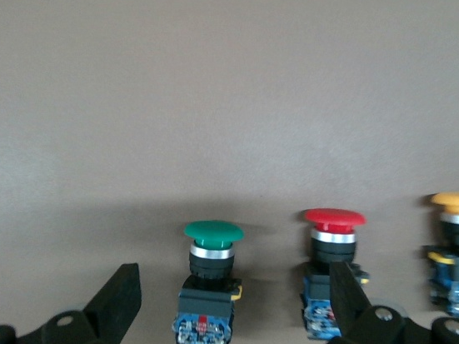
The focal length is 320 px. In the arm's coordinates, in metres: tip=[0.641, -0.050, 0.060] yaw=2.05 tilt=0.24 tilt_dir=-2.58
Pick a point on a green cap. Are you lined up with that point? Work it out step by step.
Green cap: pixel (212, 234)
Where the gripper would land: (241, 246)
Gap right in the image ≈ -0.016 m
Gap up in the image ≈ 0.012 m
Image right, in the arm's axes = (cos(yaw), sin(yaw)) = (cos(2.05), sin(2.05)) = (-0.461, 0.887)
Image up, in the arm's axes = (-sin(yaw), cos(yaw)) = (-0.887, -0.461)
Move = gap right × image right + gap up × image up = -0.016 × (-0.461, 0.887) + 0.012 × (-0.887, -0.461) = (-0.003, -0.020) m
New position = tip + move = (0.641, -0.050) + (-0.003, -0.020) = (0.638, -0.070) m
Length of the move = √((-0.003)² + (-0.020)²) = 0.02022 m
Lined up (within 0.02 m)? 0.02022 ≥ 0.02, so no
